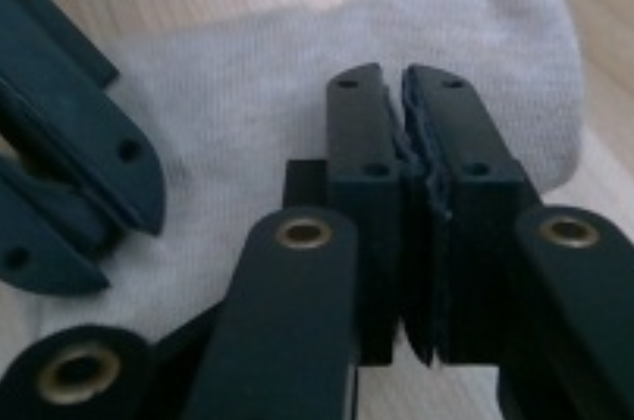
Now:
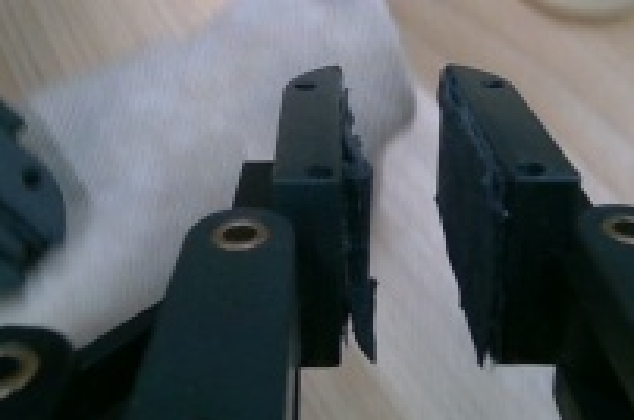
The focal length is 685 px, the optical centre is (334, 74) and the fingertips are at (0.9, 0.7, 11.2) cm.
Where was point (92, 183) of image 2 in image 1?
[196, 160]
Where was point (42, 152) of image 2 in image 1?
[135, 112]
